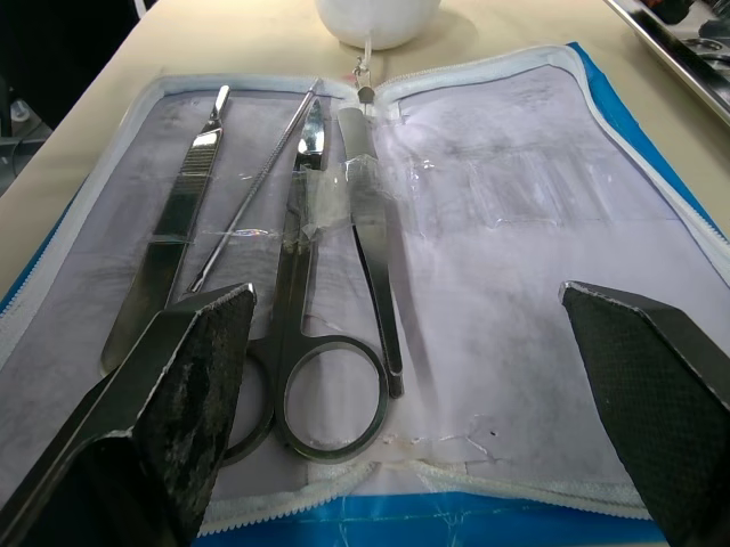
the spot at pixel (545, 482) camera distance ... 83 mm
which nearer the spot at pixel (264, 193) vs the spot at pixel (27, 380) ... the spot at pixel (27, 380)
further back: the spot at pixel (123, 225) or the spot at pixel (30, 392) ... the spot at pixel (123, 225)
distance the spot at pixel (123, 225) to the spot at pixel (27, 380) ... 51 mm
the spot at pixel (48, 390) depth from viewpoint ... 93 mm
camera range to the spot at pixel (438, 350) ... 101 mm
